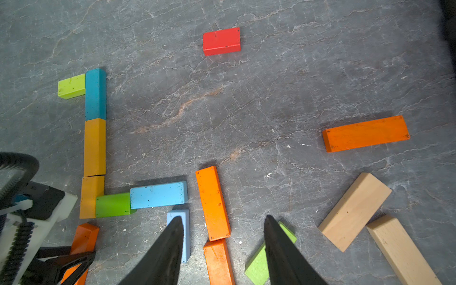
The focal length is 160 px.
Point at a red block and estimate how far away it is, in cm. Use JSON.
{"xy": [220, 42], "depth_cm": 25.5}
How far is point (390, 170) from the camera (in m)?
0.204
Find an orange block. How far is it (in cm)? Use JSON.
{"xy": [383, 131], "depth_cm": 19.9}
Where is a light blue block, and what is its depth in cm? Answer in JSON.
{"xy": [168, 194], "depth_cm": 23.4}
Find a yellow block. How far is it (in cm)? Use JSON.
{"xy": [95, 126], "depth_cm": 27.4}
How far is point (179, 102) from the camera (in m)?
0.269
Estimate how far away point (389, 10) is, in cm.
23.3
